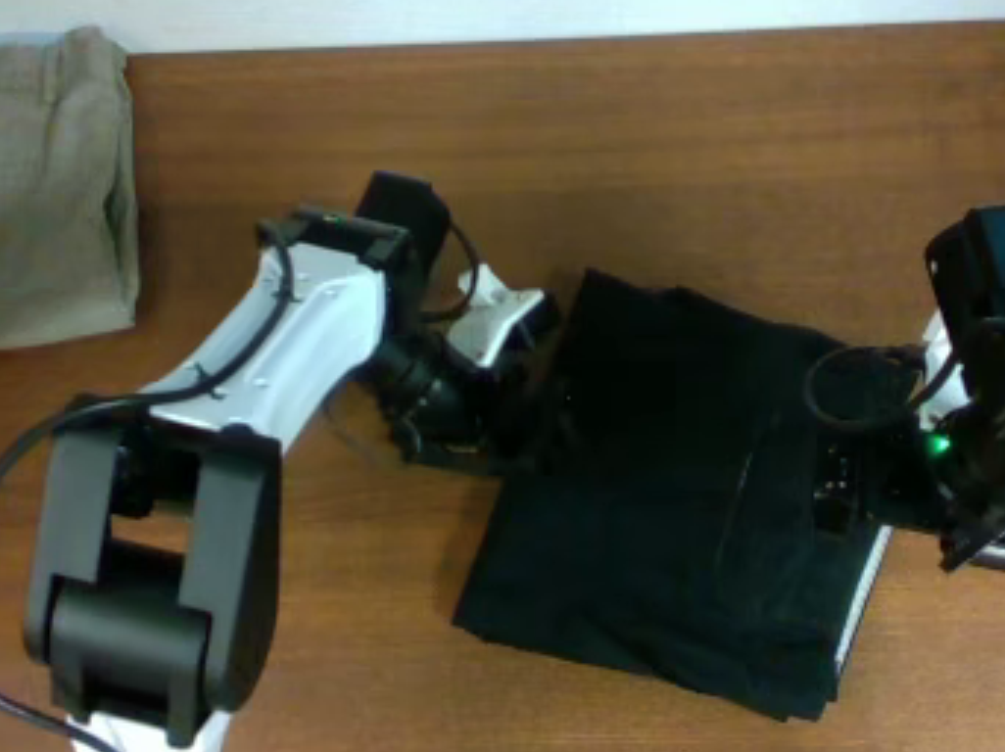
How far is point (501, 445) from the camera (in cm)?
83.2
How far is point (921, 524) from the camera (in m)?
0.69
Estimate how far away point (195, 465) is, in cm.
57.5
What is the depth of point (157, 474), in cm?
58.3
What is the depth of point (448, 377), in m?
0.83
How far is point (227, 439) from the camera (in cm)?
55.5
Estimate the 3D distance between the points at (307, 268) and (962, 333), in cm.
32.6
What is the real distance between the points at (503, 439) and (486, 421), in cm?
1.5
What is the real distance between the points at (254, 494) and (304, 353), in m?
0.11
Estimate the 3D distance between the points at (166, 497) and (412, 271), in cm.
21.6
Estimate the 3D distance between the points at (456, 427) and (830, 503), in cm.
24.8
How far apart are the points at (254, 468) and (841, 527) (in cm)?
32.8
